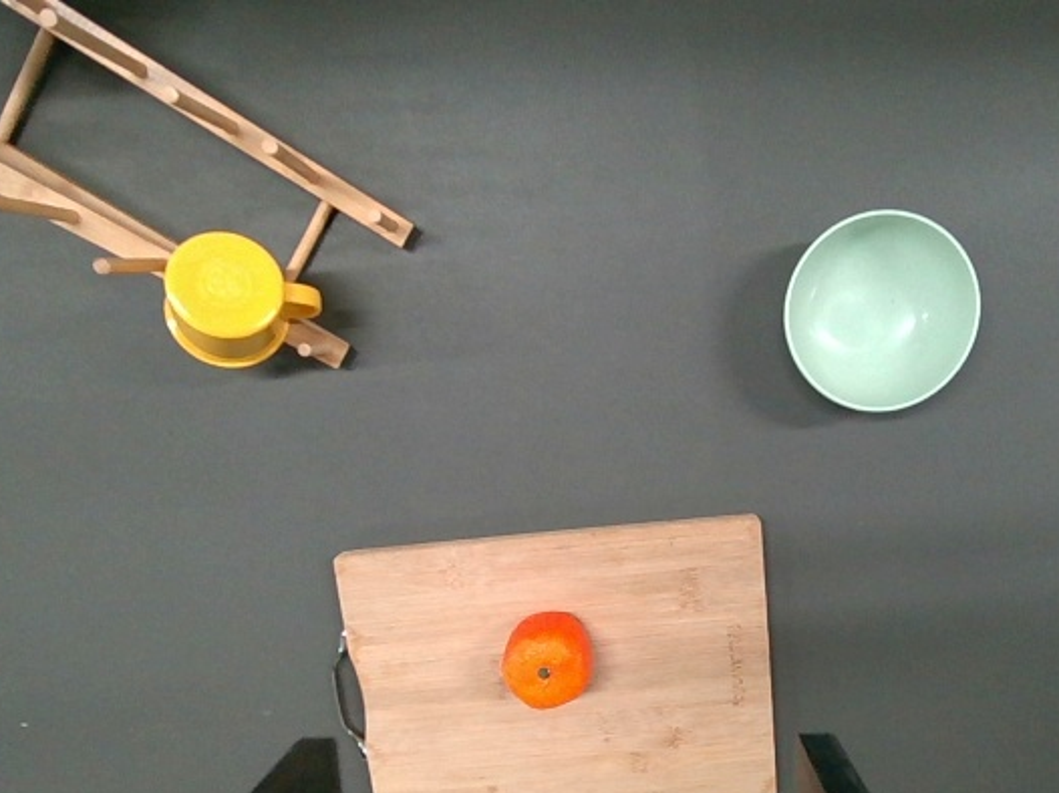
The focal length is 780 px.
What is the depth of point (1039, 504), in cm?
61.1
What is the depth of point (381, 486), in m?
0.60
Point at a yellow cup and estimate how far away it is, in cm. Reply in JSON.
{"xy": [232, 302], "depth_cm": 47.5}
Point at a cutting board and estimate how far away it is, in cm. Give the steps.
Location: (669, 729)
Edge pixels: (362, 692), (767, 656)
Size in pixels = √((767 - 362)² + (692 - 656)²) = 407 px
Physical size ≈ 32.4 cm
Depth = focal length × physical size / size in pixels = 780 × 32.4 / 407 = 62.1 cm
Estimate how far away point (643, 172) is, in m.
0.56
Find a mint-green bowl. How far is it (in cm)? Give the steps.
Location: (884, 292)
Edge pixels: (882, 210), (882, 411)
Size in pixels = 411 - 210 = 201 px
Physical size ≈ 13.7 cm
Depth = focal length × physical size / size in pixels = 780 × 13.7 / 201 = 53.2 cm
